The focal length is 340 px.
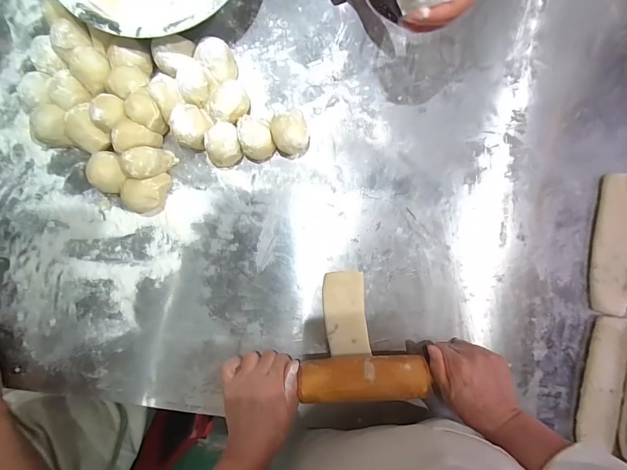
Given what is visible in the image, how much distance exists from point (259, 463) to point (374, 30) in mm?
585

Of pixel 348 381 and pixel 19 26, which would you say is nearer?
pixel 348 381

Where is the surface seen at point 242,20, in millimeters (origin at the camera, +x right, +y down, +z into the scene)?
(-105, -317, 504)

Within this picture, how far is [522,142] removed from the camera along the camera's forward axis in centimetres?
49.0

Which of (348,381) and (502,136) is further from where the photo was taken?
(502,136)

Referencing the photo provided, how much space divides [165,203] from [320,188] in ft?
0.748

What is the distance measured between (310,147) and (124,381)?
0.439 m

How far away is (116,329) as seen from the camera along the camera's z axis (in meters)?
0.498

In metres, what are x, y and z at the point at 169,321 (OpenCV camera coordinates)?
(-0.209, 0.126, 0.497)

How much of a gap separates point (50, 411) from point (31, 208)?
1.266ft

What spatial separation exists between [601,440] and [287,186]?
55.5 centimetres

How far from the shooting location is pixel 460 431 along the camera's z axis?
38.0 cm

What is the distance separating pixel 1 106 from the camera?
1.685ft

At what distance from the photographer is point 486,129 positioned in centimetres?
49.5

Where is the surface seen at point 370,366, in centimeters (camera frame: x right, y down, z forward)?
(7.4, 17.0, 44.1)

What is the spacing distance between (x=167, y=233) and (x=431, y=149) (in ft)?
1.327

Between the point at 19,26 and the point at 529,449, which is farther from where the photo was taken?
the point at 19,26

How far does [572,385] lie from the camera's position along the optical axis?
47.9 centimetres

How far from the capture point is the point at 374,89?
0.497 metres

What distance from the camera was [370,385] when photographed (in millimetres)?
426

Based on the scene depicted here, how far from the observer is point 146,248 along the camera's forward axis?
0.499 meters
